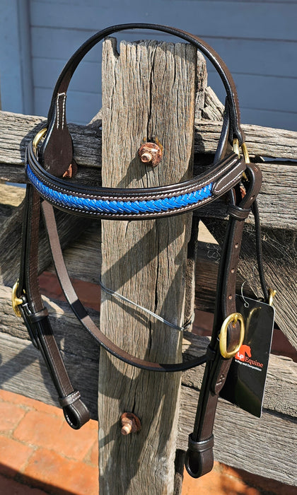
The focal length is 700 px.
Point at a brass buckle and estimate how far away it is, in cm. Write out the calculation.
Location: (224, 334)
Endpoints: (225, 358), (236, 312)
Size in the image = √((236 - 225)² + (358 - 312)²) = 47 px
True size ≈ 5.1 cm
Distance = focal length × true size / size in the image = 700 × 5.1 / 47 = 76.0 cm
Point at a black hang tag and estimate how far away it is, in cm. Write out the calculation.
Location: (251, 357)
Endpoints: (244, 409), (258, 300)
Size in the image = √((258 - 244)² + (409 - 300)²) = 110 px
True size ≈ 12.9 cm
Distance = focal length × true size / size in the image = 700 × 12.9 / 110 = 82.1 cm
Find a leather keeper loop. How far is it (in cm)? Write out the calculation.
Location: (199, 457)
Endpoints: (194, 477), (211, 435)
Size in the image = √((211 - 194)² + (477 - 435)²) = 45 px
True size ≈ 5.4 cm
Distance = focal length × true size / size in the image = 700 × 5.4 / 45 = 84.0 cm
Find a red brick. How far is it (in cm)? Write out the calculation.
Location: (39, 429)
Endpoints: (14, 431), (61, 427)
Size in the image = √((61 - 14)² + (431 - 427)²) = 47 px
True size ≈ 10.9 cm
Distance = focal length × true size / size in the image = 700 × 10.9 / 47 = 162.3 cm
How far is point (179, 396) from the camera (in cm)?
89.4
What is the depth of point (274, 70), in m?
1.823
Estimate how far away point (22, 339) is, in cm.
100.3
